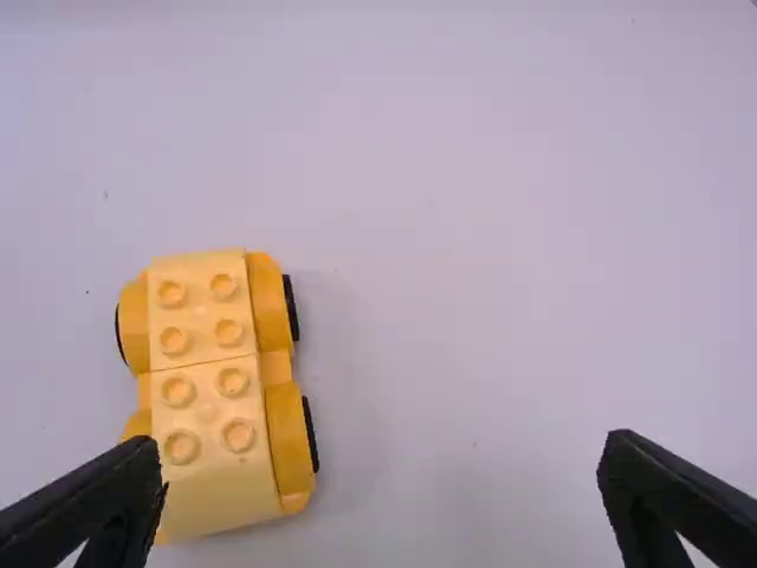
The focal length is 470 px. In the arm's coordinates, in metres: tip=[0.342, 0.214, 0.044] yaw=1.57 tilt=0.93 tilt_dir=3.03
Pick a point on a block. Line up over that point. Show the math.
Block: at (198, 292)
Going straight down, the gripper lands at: (352, 487)
Error right in the picture: about -0.055 m
Error up in the picture: about 0.056 m
Picture right, in the arm's axes = (cos(yaw), sin(yaw)) = (cos(1.57), sin(1.57)) = (0.001, 1.000)
Picture up, in the arm's axes = (-sin(yaw), cos(yaw)) = (-1.000, 0.001)
Move = error right * picture right + error up * picture up = -0.055 * (0.001, 1.000) + 0.056 * (-1.000, 0.001) = (-0.056, -0.055) m
Goal = tip + move = (0.342, 0.214) + (-0.056, -0.055) = (0.286, 0.159) m
Distance to move = sqrt((-0.056)^2 + (-0.055)^2) = 0.078 m
Lined up before the move (within 0.02 m)? 0.078 >= 0.02, so no
